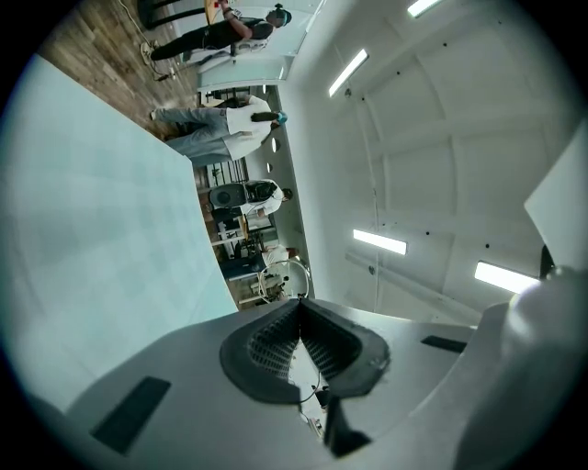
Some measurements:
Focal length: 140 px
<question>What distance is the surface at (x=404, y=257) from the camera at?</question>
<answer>The depth is 251.1 centimeters.</answer>
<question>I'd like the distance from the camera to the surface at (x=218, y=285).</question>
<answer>The depth is 53.9 centimeters.</answer>
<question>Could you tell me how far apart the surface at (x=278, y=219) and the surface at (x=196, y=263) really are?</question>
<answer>About 660.5 centimeters apart.</answer>
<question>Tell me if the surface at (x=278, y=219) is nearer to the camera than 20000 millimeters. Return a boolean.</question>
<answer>true</answer>
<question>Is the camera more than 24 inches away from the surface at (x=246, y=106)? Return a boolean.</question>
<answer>true</answer>
